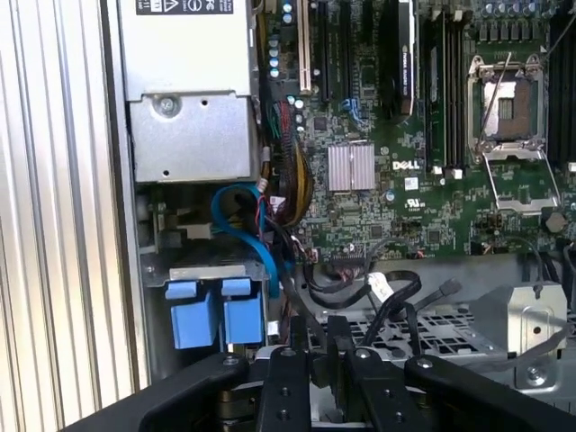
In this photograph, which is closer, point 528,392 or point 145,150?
point 145,150

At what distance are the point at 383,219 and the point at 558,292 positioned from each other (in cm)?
15.0

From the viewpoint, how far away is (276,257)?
0.853ft

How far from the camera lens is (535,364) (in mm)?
280

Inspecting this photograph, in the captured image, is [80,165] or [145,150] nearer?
[145,150]

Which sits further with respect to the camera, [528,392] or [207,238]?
[528,392]

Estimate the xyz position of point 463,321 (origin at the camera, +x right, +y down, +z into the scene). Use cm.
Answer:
(17.0, 9.8, 34.2)

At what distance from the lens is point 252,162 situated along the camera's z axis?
8.18 inches

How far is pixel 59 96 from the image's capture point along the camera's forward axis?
0.341 m

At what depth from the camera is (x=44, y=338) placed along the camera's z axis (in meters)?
0.362

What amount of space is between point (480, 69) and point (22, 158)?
44.8 cm

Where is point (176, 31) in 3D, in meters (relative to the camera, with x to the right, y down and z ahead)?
(-0.058, -0.098, 0.183)

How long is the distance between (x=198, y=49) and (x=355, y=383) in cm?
17.3

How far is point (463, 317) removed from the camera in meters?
0.356

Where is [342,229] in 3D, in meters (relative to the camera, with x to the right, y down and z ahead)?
(0.052, 0.008, 0.344)

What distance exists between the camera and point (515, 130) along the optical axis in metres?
0.340

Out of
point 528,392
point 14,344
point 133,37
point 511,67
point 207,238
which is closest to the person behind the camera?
point 133,37

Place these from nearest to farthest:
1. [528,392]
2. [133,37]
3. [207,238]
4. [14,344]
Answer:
[133,37], [207,238], [528,392], [14,344]

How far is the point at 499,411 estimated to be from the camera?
0.083m

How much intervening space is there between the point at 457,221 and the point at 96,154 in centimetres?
36.2

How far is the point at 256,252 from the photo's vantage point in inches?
10.36

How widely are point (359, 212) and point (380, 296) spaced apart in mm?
114

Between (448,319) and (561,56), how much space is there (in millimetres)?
276
